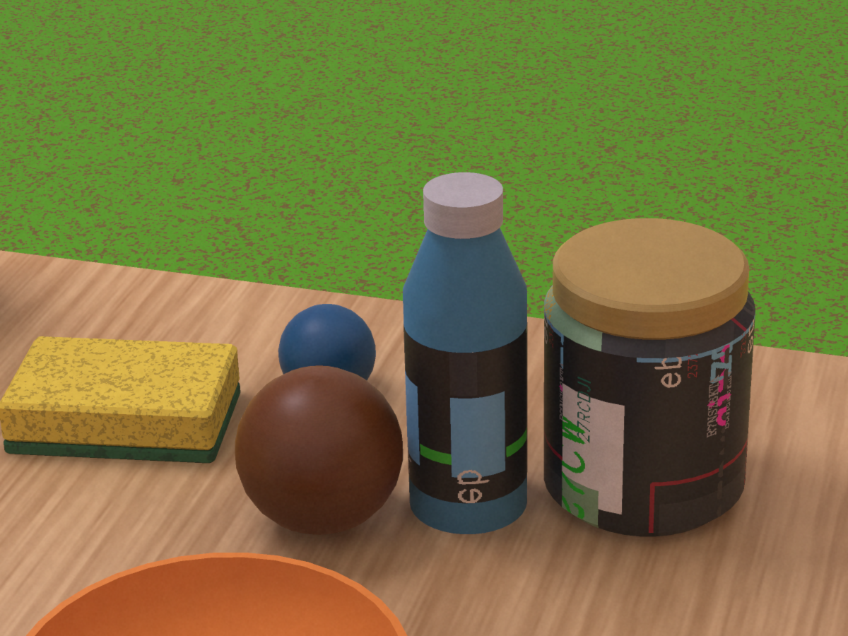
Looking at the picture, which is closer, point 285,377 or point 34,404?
point 285,377

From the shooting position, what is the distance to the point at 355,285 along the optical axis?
2.496 meters

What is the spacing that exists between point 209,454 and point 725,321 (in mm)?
230

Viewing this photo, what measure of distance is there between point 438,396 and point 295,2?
2.553 meters

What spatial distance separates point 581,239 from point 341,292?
165.6 centimetres

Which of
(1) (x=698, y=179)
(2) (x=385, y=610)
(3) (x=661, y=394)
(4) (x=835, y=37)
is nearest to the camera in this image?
(2) (x=385, y=610)

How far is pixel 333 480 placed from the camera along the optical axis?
809 millimetres

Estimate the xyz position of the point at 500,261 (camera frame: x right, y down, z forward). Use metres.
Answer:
(0.029, -0.021, 0.800)

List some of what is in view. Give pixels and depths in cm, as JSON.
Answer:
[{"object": "jar", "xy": [647, 376], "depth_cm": 79.8}, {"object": "sponge", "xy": [121, 399], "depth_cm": 89.3}]

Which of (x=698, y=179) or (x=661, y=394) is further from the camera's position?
(x=698, y=179)

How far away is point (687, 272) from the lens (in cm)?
81.0

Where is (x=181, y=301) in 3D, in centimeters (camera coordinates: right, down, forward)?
(-11.6, -0.8, 101.9)

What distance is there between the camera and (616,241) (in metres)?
0.834

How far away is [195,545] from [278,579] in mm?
77

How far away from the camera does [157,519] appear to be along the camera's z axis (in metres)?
0.860

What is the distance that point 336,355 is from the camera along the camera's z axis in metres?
0.910

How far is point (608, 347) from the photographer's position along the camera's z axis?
79.8cm

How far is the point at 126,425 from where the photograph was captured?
35.01 inches
